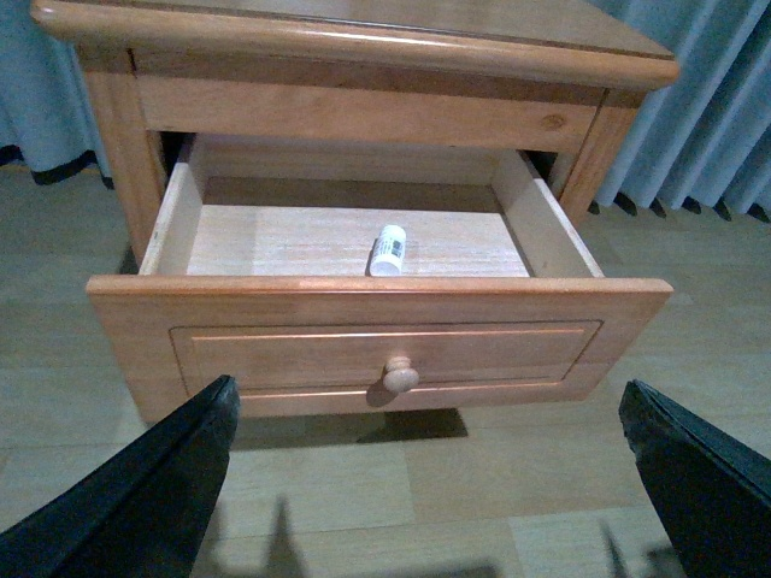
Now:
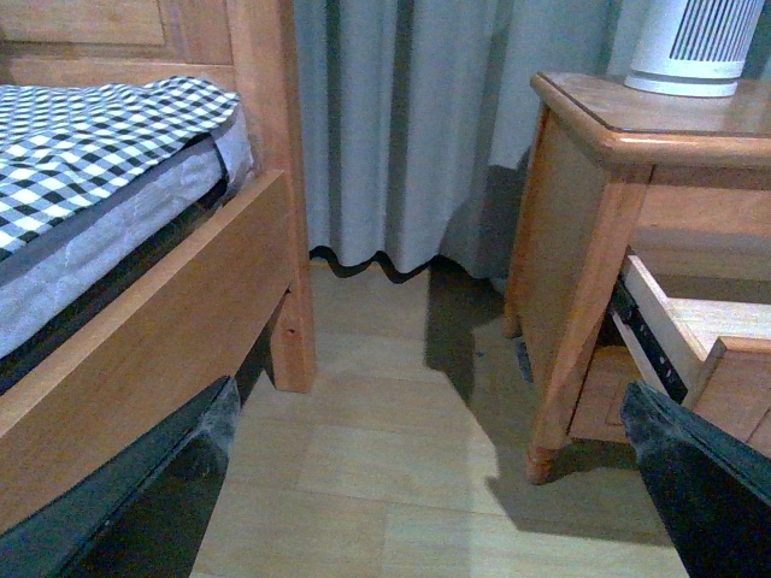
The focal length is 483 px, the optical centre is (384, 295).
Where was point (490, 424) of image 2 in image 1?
hidden
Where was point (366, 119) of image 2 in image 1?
out of view
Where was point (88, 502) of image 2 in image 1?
on the gripper
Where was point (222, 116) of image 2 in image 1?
out of view
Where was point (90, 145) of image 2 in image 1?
out of view
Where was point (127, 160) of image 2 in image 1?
out of view
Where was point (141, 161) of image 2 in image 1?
out of view
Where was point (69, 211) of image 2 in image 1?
out of view
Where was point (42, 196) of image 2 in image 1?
out of view
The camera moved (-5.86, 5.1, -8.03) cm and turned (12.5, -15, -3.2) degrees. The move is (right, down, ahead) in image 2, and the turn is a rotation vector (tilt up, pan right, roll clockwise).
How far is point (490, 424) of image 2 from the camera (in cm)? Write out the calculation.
Same point in image 1: hidden, so can't triangulate
Depth ≈ 78.2 cm
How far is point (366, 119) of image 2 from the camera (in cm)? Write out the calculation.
Same point in image 1: out of view, so can't triangulate
Depth ≈ 95.4 cm
